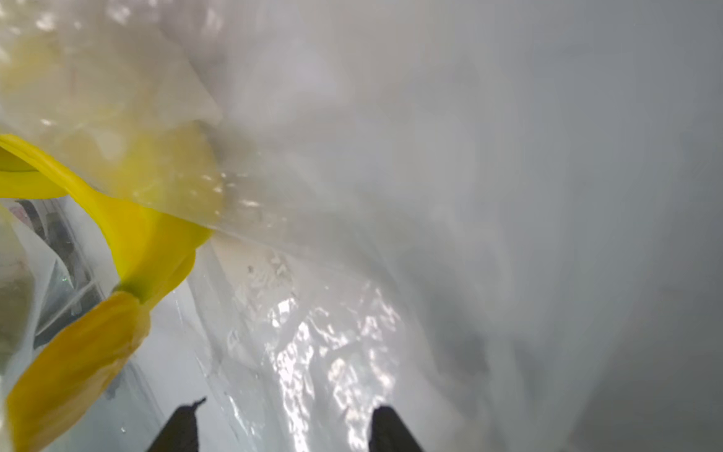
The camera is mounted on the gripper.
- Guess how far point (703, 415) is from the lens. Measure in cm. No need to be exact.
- 8 cm.
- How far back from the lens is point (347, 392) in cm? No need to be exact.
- 13 cm.
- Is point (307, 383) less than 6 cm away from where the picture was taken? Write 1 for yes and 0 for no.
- 0
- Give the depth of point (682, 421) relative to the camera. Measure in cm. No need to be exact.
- 8 cm.
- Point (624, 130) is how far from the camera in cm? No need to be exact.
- 7 cm.
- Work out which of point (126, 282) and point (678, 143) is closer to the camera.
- Point (678, 143).
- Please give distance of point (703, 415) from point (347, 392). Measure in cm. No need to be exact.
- 8 cm.
